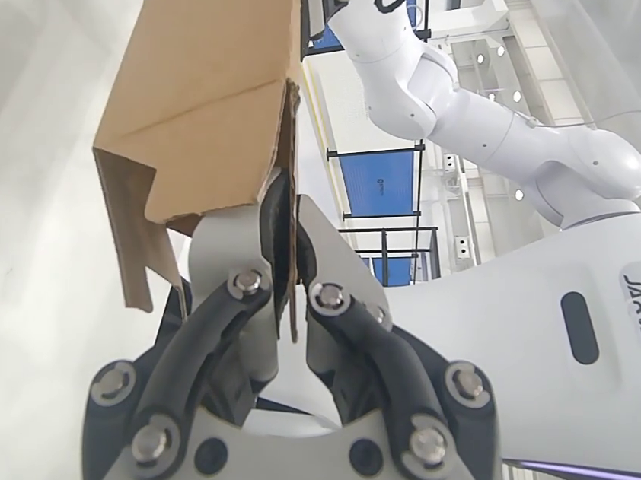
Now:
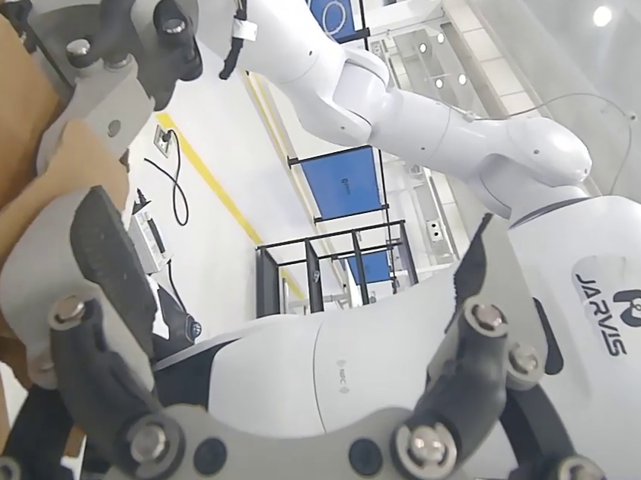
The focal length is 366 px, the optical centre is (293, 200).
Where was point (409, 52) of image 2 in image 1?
[466, 61]
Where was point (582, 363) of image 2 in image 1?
[618, 355]
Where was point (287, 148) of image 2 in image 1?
[328, 140]
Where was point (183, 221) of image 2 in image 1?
hidden
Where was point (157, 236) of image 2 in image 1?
hidden
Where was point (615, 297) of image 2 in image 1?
out of view
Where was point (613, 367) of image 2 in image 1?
out of view
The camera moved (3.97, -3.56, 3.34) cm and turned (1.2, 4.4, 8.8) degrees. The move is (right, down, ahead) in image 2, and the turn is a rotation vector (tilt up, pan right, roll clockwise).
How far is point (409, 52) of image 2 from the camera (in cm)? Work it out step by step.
In image 1: (466, 61)
Lens distortion: small
Without the rotation = (466, 61) rotated by (-1.2, -4.4, -8.8) degrees = (410, 52)
Shift in x = 410 - 409 = 1 px, too small to triangulate
Depth: about 594.0 cm
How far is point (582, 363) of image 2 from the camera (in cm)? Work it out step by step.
In image 1: (618, 355)
Lens distortion: too large to triangulate
Depth: about 29.1 cm
